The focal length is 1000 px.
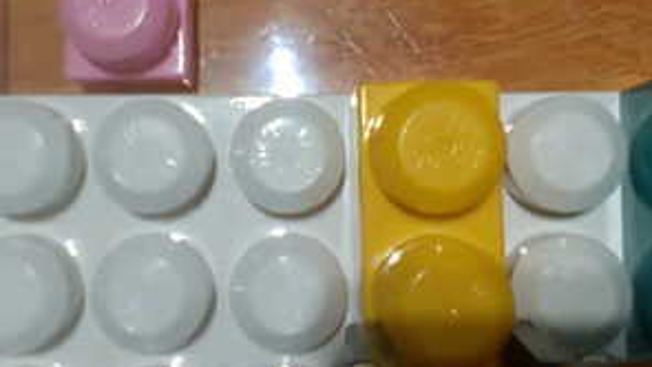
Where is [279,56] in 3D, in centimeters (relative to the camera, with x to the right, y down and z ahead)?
(-1.2, -3.4, 26.7)

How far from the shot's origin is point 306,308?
23.2cm

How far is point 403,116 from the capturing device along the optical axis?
0.621ft

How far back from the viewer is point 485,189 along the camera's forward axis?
0.191 meters

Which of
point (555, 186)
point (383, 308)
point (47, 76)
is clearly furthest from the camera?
point (47, 76)

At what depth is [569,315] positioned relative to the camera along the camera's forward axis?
0.229 metres

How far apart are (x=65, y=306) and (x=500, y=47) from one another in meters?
0.130

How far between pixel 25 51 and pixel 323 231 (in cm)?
9.7

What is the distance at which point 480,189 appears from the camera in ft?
0.625

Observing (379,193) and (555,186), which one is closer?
(379,193)

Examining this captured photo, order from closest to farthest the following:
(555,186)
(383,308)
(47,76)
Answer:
1. (383,308)
2. (555,186)
3. (47,76)

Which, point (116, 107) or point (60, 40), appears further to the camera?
point (60, 40)

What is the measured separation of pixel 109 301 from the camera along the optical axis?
0.755 feet

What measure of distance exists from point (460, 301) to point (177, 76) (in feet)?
0.324

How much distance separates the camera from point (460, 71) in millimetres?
267

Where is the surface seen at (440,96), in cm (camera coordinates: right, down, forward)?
(2.2, -1.7, 19.0)

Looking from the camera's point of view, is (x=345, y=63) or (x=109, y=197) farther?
(x=345, y=63)

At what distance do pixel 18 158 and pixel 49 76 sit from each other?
1.76 inches

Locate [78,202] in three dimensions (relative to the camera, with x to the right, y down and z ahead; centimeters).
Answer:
(-6.0, 0.5, 24.2)

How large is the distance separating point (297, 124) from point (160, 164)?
0.033m

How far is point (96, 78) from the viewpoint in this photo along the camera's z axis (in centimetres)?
24.4

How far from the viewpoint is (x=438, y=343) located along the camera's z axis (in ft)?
0.603

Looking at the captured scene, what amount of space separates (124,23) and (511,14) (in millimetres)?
104
